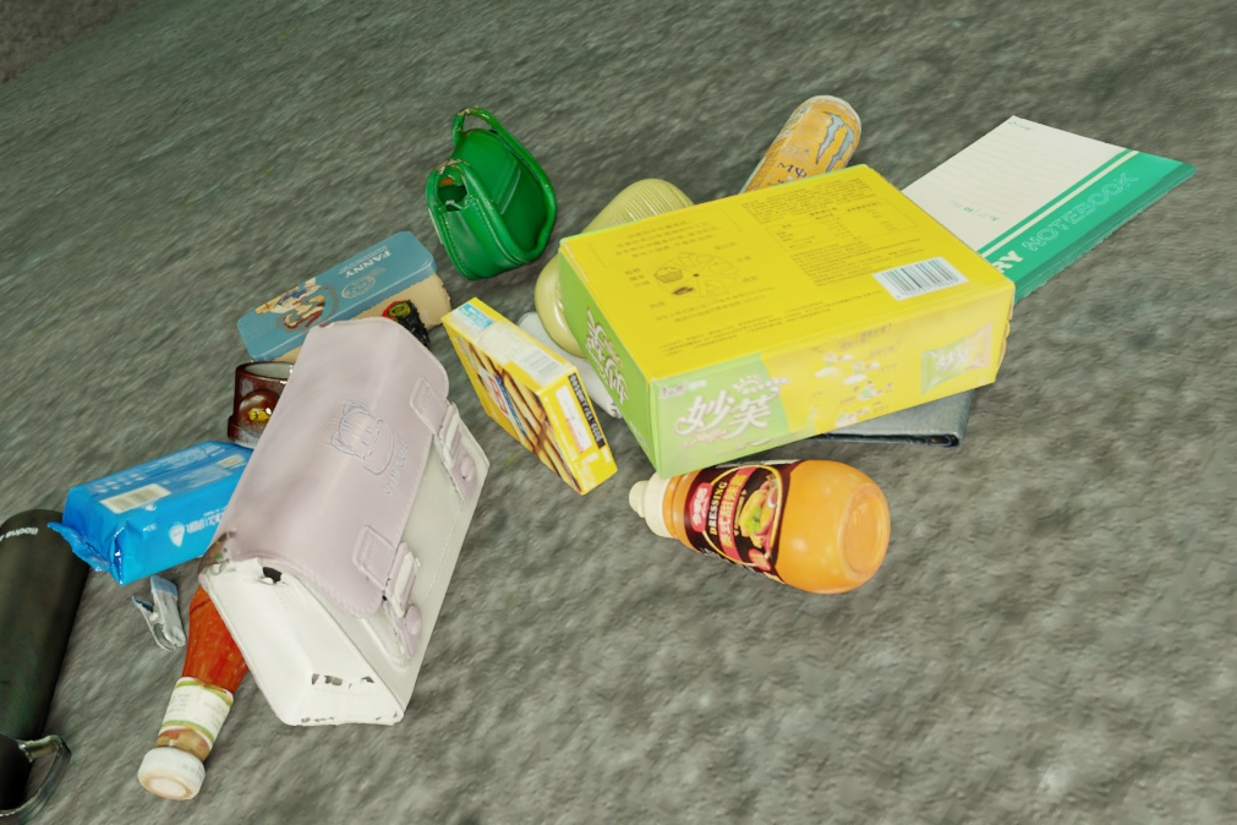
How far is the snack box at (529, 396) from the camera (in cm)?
73.3
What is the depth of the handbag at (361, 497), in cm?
64.9
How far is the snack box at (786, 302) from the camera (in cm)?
64.8
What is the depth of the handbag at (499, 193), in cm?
95.0
